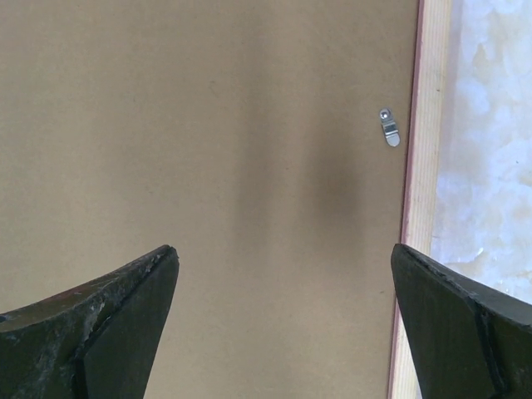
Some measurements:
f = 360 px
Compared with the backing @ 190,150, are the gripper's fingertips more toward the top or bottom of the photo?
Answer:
bottom
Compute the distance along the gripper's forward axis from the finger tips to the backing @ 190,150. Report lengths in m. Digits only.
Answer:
0.100
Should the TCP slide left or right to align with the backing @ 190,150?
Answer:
left
